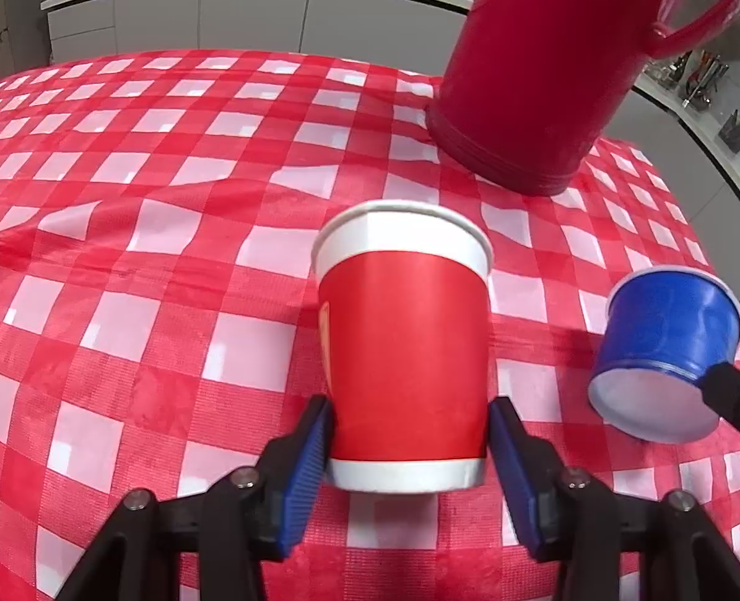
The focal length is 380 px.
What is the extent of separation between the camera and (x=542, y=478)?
72mm

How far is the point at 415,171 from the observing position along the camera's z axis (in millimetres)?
229

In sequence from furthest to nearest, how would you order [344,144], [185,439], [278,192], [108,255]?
[344,144] → [278,192] → [108,255] → [185,439]

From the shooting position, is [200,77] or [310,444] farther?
[200,77]

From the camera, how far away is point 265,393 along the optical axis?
0.141 meters

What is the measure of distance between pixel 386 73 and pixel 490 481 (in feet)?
1.130

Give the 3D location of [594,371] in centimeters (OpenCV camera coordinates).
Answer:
(9.6, 3.1, 14.0)

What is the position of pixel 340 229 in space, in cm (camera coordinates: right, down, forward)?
(-0.9, -2.1, 11.3)

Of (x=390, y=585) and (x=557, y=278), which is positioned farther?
(x=557, y=278)

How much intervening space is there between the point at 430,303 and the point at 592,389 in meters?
0.102

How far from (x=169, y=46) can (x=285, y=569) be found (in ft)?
5.711

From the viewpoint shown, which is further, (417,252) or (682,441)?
(682,441)

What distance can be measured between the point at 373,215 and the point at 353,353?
0.040 metres

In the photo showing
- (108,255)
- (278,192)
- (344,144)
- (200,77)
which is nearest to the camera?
(108,255)

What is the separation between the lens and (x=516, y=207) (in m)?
0.235

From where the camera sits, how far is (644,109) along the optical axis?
120.6 centimetres

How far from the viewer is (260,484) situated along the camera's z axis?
0.076 m

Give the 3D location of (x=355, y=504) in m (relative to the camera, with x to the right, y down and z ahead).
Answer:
(-0.007, 0.075, 0.124)

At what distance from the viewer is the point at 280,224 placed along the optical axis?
0.187 meters

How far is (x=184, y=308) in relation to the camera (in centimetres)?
15.3

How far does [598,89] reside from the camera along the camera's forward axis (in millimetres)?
178

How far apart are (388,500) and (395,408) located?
0.057 m

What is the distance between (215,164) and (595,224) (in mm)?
269
